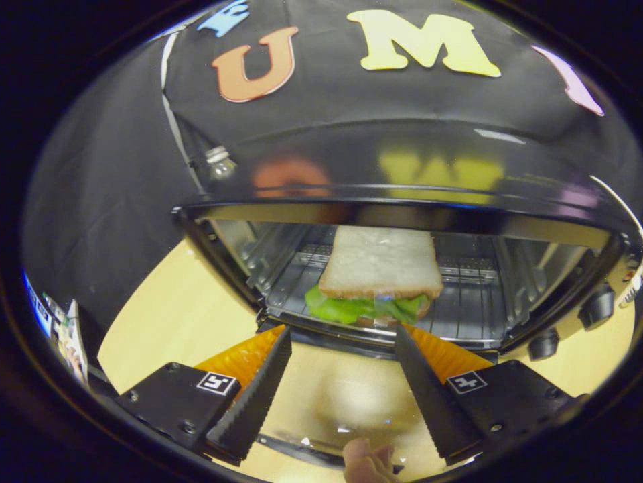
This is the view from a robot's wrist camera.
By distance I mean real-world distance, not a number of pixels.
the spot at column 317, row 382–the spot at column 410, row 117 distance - 58 centimetres.
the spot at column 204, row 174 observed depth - 61 centimetres.
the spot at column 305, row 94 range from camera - 41 centimetres.
